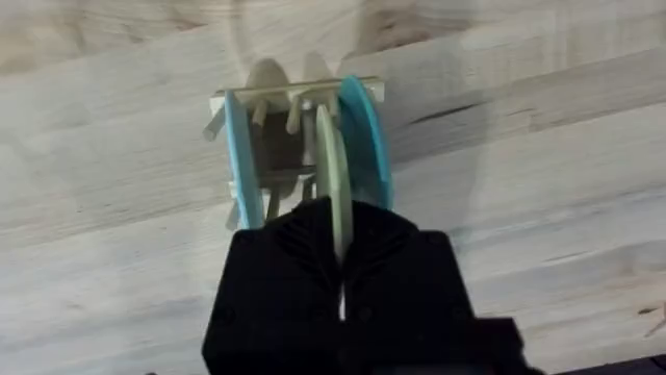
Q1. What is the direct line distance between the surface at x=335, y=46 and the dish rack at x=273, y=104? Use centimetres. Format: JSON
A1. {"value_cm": 6.2}

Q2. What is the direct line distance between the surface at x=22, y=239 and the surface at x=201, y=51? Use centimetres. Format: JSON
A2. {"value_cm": 24.0}

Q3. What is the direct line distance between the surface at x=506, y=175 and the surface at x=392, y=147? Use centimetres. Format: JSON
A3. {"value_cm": 10.4}

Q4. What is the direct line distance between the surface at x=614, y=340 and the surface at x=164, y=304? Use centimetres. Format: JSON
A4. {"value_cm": 48.8}

